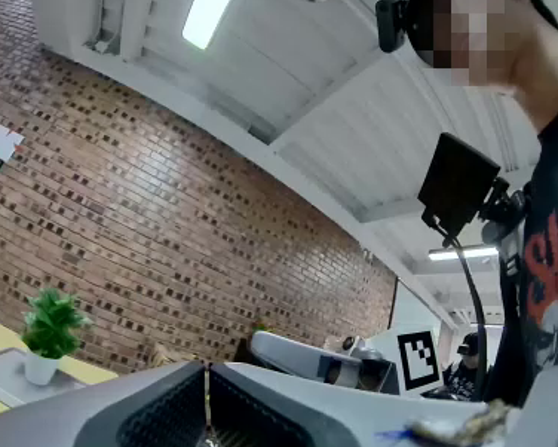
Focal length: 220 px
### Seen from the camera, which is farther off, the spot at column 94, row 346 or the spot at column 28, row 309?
The spot at column 94, row 346, I'd say.

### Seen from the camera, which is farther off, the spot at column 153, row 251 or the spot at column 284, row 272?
The spot at column 284, row 272, I'd say.

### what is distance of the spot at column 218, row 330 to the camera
Roughly 1.56m from the viewpoint.

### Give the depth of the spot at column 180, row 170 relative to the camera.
Depth: 1.53m.

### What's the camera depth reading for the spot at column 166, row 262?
Maybe 1.38m.

